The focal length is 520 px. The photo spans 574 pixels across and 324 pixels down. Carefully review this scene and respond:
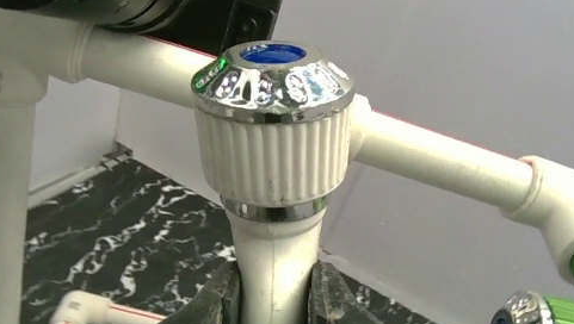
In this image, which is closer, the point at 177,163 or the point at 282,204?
the point at 282,204

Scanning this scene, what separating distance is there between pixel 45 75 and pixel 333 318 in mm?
192

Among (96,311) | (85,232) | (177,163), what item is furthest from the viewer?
(177,163)

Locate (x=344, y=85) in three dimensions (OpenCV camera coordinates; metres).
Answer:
(0.013, -0.017, 0.116)

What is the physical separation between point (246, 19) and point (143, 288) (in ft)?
1.509

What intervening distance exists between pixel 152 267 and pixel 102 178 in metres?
0.202

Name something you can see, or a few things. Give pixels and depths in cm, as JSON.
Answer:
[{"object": "white faucet", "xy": [275, 136], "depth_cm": 10.9}]

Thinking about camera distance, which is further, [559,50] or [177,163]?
[177,163]

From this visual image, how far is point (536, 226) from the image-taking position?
0.788 ft

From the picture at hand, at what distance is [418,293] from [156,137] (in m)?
0.486

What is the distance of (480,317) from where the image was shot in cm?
73.4

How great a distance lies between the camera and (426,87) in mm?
671

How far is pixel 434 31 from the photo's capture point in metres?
0.649

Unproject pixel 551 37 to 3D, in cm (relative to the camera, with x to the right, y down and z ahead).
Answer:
(30.6, -14.3, 60.1)

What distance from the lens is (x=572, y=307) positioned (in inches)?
6.68

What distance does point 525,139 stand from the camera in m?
0.644

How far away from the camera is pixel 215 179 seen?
0.396ft

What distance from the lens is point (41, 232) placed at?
654 millimetres
